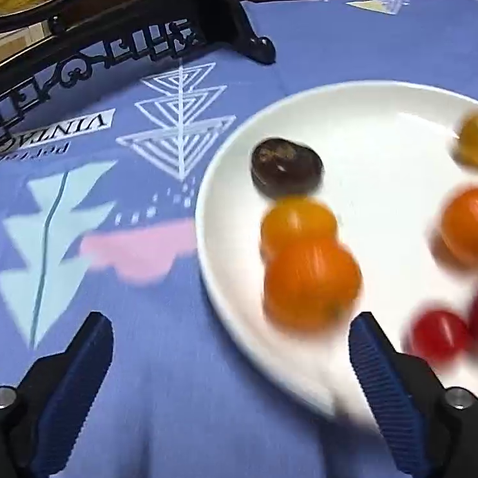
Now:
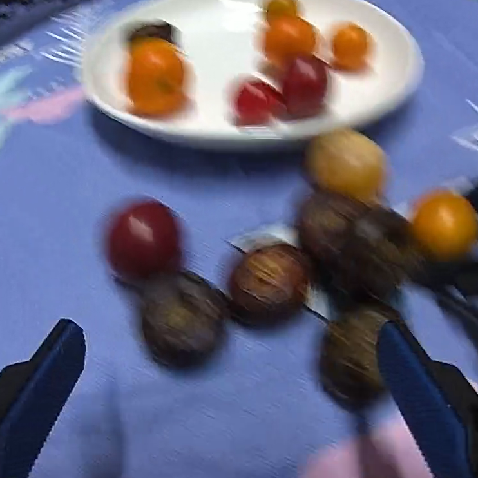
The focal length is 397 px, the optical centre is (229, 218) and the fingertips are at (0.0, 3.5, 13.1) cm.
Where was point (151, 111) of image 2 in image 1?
[304, 330]
